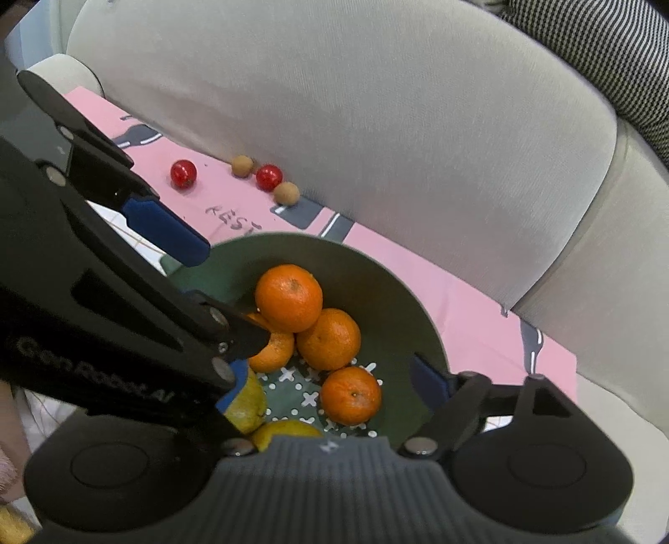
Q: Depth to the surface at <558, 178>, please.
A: 24.7 cm
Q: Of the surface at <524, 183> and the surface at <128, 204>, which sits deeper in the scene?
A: the surface at <524, 183>
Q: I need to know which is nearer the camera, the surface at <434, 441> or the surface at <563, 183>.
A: the surface at <434, 441>
